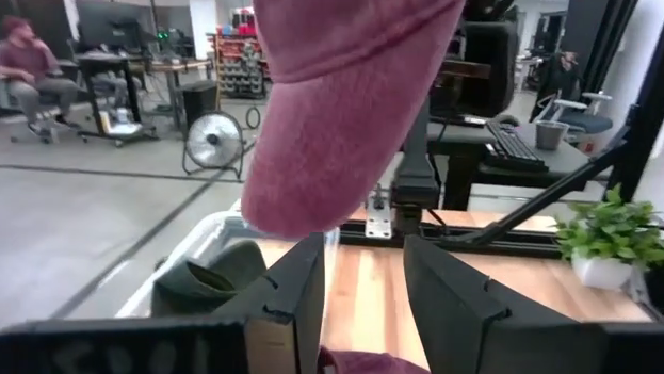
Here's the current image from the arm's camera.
[request] Estimate the camera's range to pixel [614, 31]. A rough figure will do. Say it as you would aloud.
[reply] Three hundred seven centimetres
[request] what depth is pixel [589, 119] at
A rough figure will do. Say it as you would aloud.
[reply] Three hundred twenty-seven centimetres
[request] I'd like to know which is nearer the camera: pixel [215, 199] or pixel [138, 145].
[reply] Pixel [215, 199]
[request] What's the camera's distance to pixel [131, 277]? A rough figure will do. Say it as you would aloud.
[reply] One hundred eighty-four centimetres
